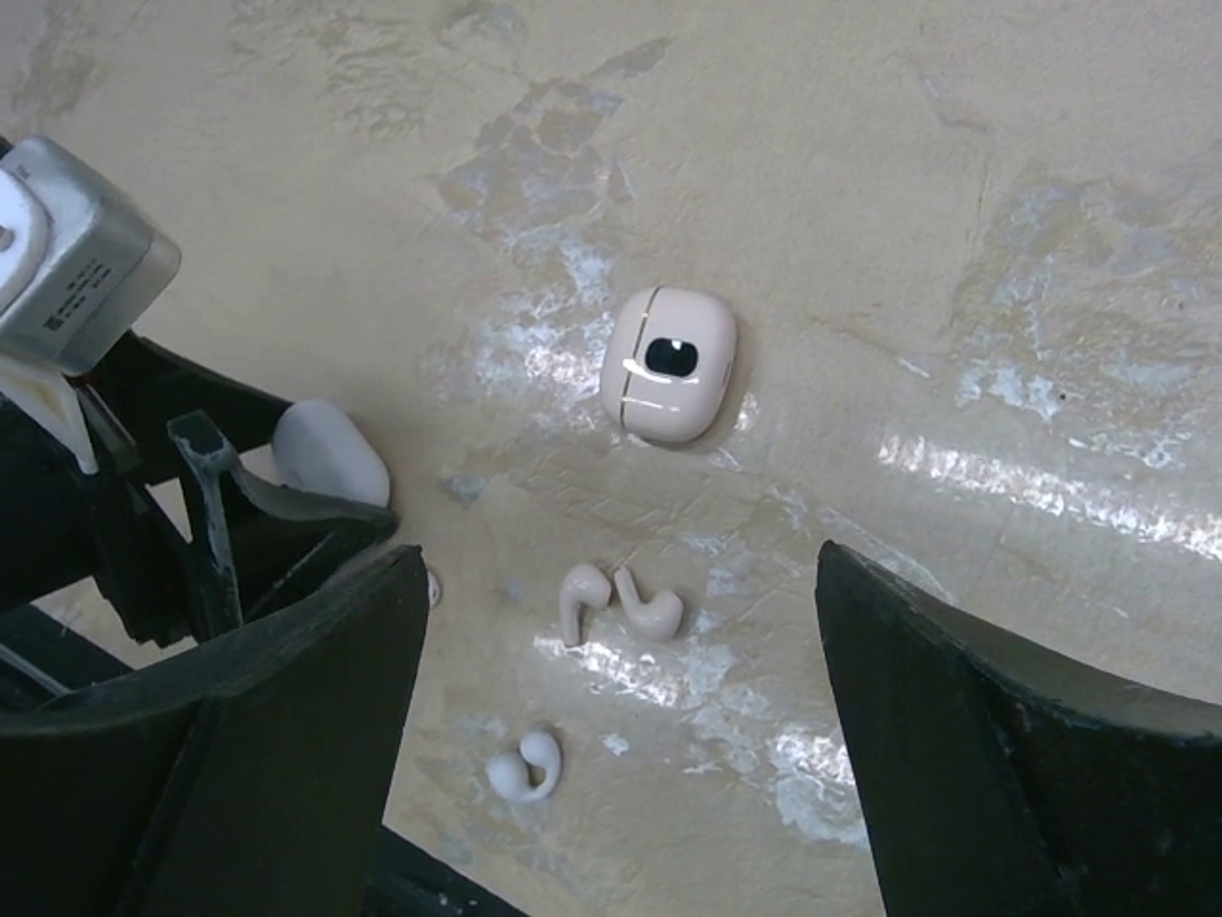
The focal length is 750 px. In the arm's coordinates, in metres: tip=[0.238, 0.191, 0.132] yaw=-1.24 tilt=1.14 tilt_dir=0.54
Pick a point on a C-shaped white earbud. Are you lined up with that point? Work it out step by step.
C-shaped white earbud: pixel (537, 749)
Spot straight below the gripper: (765, 590)
Error right in the image ≈ -0.085 m
Error up in the image ≈ -0.056 m
Image right, in the arm's axes = (cos(yaw), sin(yaw)) = (cos(-1.24), sin(-1.24)) = (0.325, -0.946)
Image up, in the arm's axes = (-sin(yaw), cos(yaw)) = (0.946, 0.325)
Move = error right × image right + error up × image up = -0.085 × (0.325, -0.946) + (-0.056) × (0.946, 0.325) = (-0.081, 0.062) m
New position = tip + move = (0.238, 0.191) + (-0.081, 0.062) = (0.157, 0.253) m
Distance to move = √((-0.081)² + 0.062²) = 0.102 m
Lined up (within 0.02 m)? 0.102 ≥ 0.02, so no
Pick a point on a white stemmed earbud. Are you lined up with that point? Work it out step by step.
White stemmed earbud: pixel (655, 619)
Spot straight below the gripper: (765, 590)
Error right in the image ≈ -0.035 m
Error up in the image ≈ -0.010 m
Image right, in the arm's axes = (cos(yaw), sin(yaw)) = (cos(-1.24), sin(-1.24)) = (0.325, -0.946)
Image up, in the arm's axes = (-sin(yaw), cos(yaw)) = (0.946, 0.325)
Move = error right × image right + error up × image up = -0.035 × (0.325, -0.946) + (-0.010) × (0.946, 0.325) = (-0.021, 0.030) m
New position = tip + move = (0.238, 0.191) + (-0.021, 0.030) = (0.217, 0.221) m
Distance to move = √((-0.021)² + 0.030²) = 0.037 m
Lined up (within 0.02 m)? 0.037 ≥ 0.02, so no
